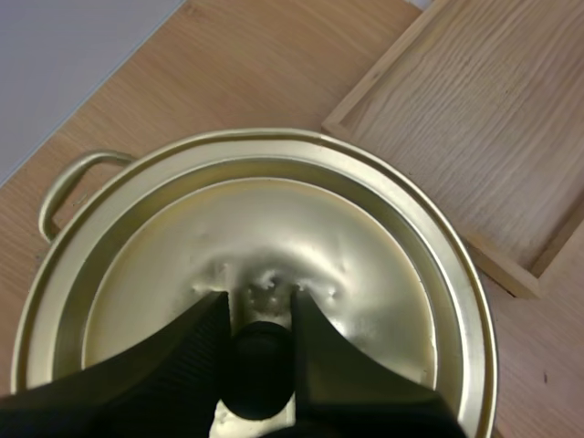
Operator: Compare the depth of the point at <520, 261> and the lid @ <273, 234>; which is closer to the camera?
Robot: the lid @ <273, 234>
Operator: Length of the straight line joining the point at <452, 43> and the lid @ <273, 234>?
Robot: 0.195 m
Operator: How far is the point at <338, 361> from me, looking through this camera?
Robot: 0.071 m
Operator: If I'm looking through this camera, how far away is the point at <562, 254>?
Robot: 0.198 m
Operator: Need depth of the point at <528, 60> from the camera.
Robot: 0.234 m
